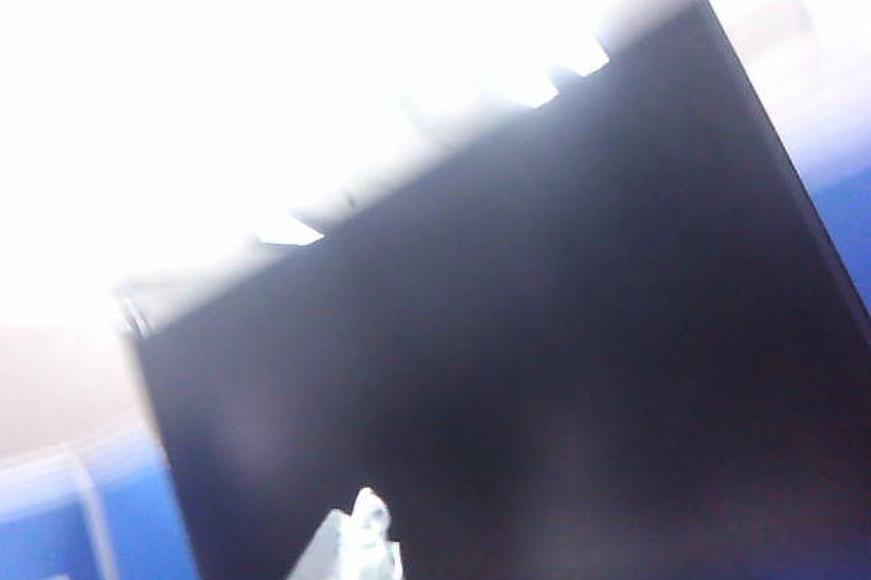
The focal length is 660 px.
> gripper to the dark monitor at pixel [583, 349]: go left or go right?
Right
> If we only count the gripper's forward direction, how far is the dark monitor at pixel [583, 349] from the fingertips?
Around 311 millimetres
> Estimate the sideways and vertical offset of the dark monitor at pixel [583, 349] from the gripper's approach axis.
125 millimetres right; 222 millimetres down
